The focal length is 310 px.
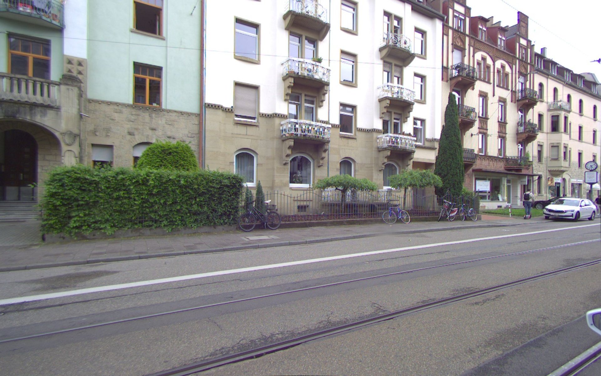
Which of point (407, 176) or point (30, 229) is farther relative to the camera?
point (407, 176)

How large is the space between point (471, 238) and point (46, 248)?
1217 centimetres

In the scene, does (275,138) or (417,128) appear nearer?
(275,138)

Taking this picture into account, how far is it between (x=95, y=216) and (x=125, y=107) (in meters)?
7.40

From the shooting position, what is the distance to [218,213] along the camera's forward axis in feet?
35.7

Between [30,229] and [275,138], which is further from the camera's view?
[275,138]

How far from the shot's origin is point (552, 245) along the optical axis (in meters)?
8.99

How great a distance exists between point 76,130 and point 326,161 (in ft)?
43.7

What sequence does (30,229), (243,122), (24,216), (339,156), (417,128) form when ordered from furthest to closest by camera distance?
(417,128)
(339,156)
(243,122)
(24,216)
(30,229)

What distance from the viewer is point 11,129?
14341 millimetres

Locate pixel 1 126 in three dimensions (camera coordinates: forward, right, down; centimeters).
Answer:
(1195, -1168, -239)

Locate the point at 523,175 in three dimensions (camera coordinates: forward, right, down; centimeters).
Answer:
(3265, 2339, -147)

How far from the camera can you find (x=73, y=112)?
11.8m

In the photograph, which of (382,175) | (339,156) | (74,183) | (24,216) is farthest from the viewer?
(382,175)

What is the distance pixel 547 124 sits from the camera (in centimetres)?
3909

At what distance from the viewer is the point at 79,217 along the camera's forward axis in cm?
879

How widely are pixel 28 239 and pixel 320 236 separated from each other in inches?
323

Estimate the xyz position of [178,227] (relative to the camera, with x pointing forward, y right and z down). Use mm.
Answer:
(10075, -4061, 1159)

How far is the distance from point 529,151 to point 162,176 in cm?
3946

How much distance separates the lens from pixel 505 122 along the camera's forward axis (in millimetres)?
32183

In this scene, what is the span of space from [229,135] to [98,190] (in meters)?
8.89

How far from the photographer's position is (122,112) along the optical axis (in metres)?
14.4

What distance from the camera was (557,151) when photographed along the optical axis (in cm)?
3618
